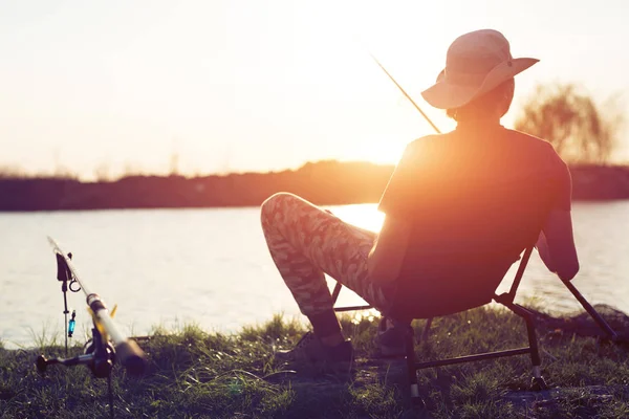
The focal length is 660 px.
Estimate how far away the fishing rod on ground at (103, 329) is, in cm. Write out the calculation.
Edges: (48, 237), (112, 418)
Physical size ≈ 40.7 cm
Size in the image = √((112 - 48)² + (418 - 237)²) = 192 px
Depth = focal length · physical size / size in the image = 660 · 40.7 / 192 = 139.9 cm
